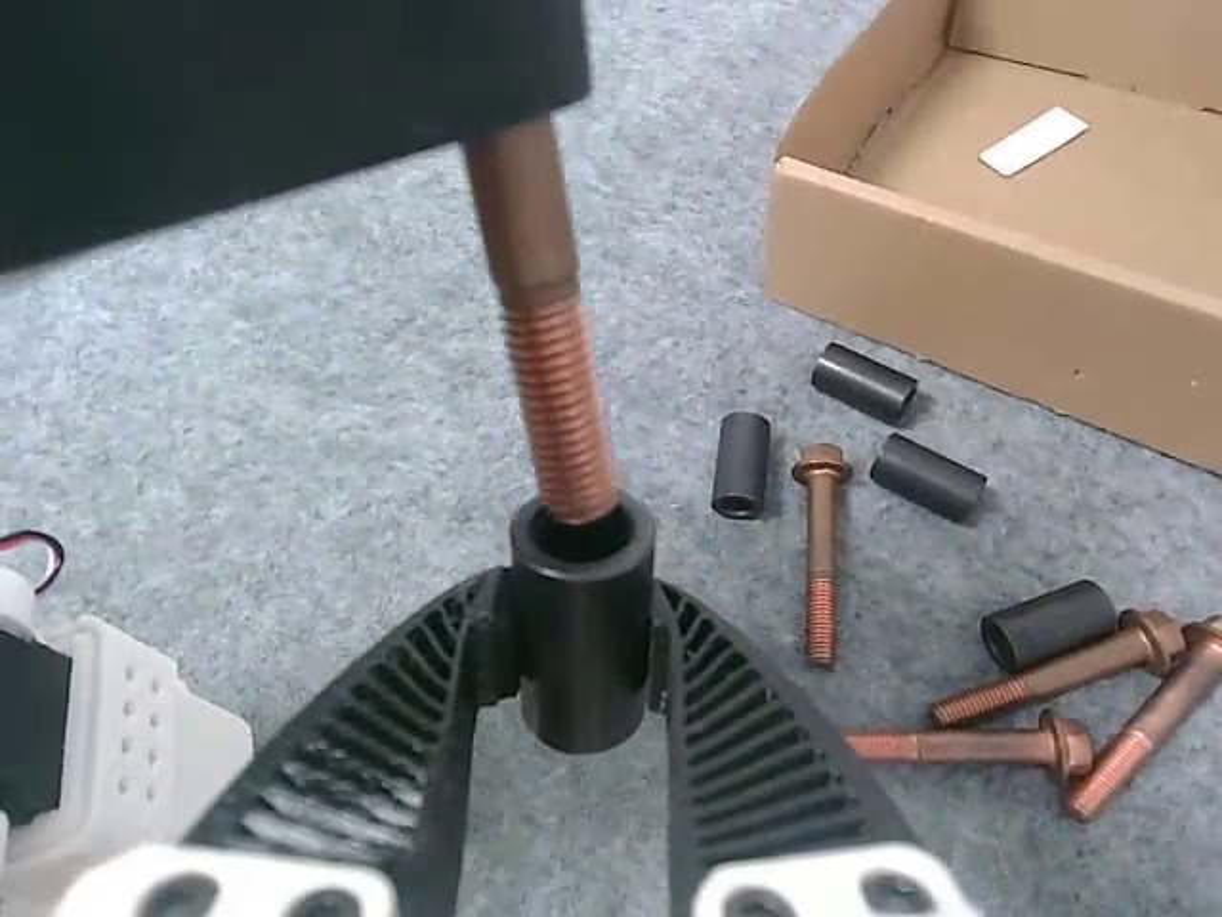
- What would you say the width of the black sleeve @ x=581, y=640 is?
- ~2.0 cm
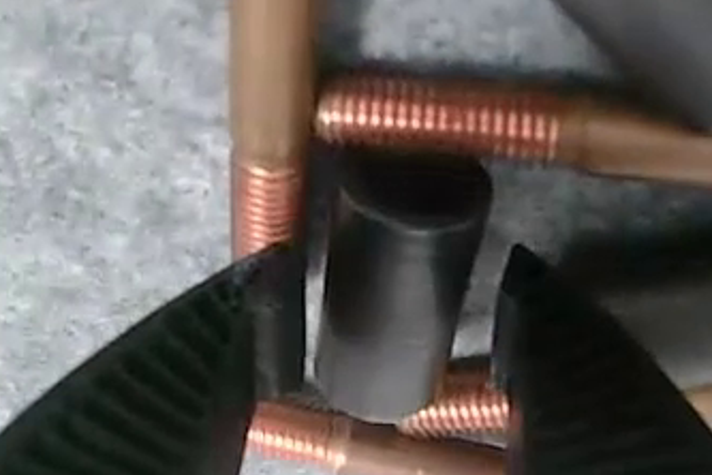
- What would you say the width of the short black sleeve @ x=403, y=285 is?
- ~1.7 cm
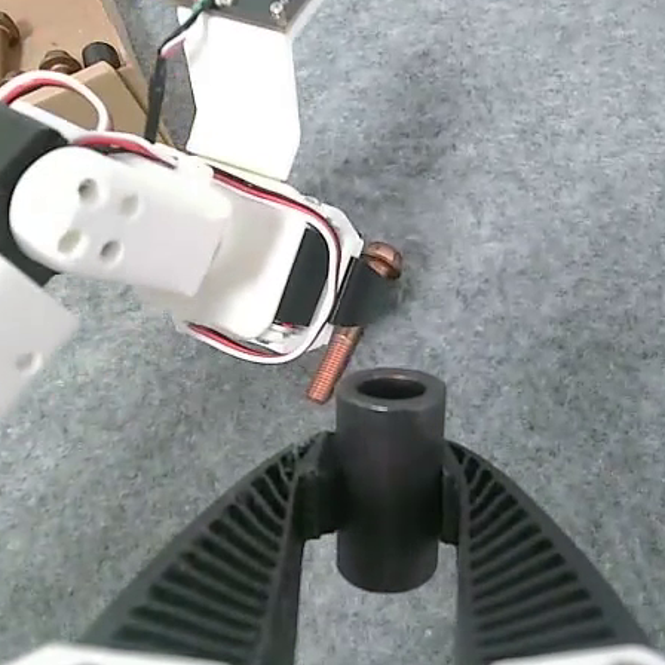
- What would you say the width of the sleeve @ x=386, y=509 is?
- ~1.8 cm
